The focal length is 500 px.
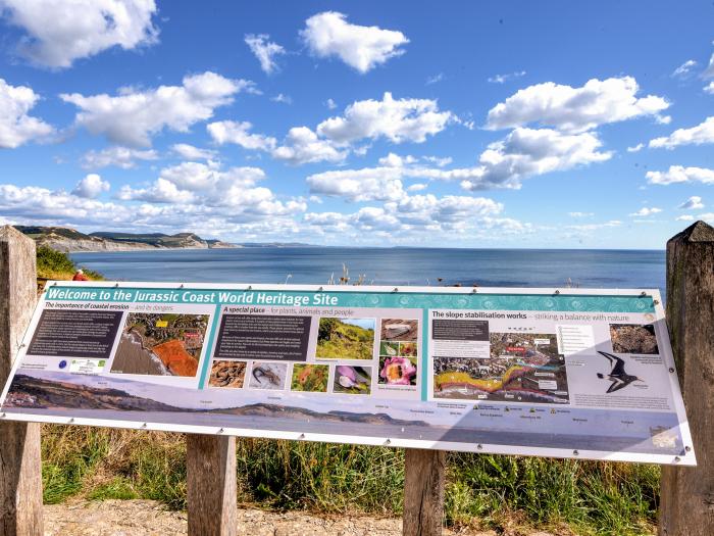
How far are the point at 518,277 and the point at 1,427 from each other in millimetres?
67887

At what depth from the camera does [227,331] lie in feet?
8.54

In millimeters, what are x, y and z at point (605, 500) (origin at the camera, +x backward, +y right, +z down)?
(-3617, 1808, 1693)

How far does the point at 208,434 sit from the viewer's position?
97.2 inches

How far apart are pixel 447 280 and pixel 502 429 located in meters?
57.4

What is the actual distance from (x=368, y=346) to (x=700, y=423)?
152 cm

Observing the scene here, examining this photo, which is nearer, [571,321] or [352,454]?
[571,321]

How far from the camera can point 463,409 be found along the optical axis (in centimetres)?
222

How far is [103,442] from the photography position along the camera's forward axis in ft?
14.5

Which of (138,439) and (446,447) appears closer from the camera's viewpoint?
(446,447)

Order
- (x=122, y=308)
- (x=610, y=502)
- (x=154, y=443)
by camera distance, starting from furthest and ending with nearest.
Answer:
1. (x=154, y=443)
2. (x=610, y=502)
3. (x=122, y=308)

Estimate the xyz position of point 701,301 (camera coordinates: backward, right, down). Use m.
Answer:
(-2.21, 1.53, 0.15)

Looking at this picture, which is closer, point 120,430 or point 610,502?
point 610,502

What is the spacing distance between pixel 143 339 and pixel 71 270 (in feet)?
60.8

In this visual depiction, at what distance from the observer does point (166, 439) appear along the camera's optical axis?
459 centimetres

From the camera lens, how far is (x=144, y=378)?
8.50 ft

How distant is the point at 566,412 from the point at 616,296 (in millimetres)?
642

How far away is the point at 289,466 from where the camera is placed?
3859mm

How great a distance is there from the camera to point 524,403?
7.27ft

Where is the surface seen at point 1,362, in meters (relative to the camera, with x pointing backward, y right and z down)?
(-2.85, -2.04, 0.54)

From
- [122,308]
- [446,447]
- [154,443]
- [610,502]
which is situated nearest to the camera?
[446,447]

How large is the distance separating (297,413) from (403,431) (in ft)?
1.66

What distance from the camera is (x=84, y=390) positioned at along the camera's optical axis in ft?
8.64
